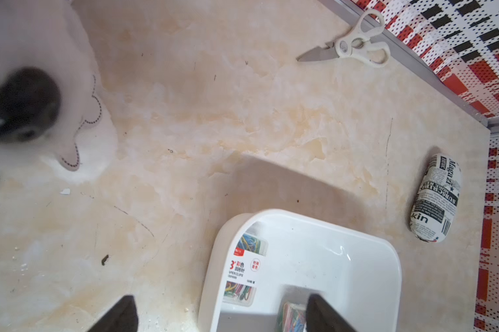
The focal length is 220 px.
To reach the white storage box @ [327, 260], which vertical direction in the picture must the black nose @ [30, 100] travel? down
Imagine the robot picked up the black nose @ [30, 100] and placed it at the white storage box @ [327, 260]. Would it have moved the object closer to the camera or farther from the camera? farther
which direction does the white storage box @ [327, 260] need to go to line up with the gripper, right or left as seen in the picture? left
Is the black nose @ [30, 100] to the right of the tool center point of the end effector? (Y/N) N.
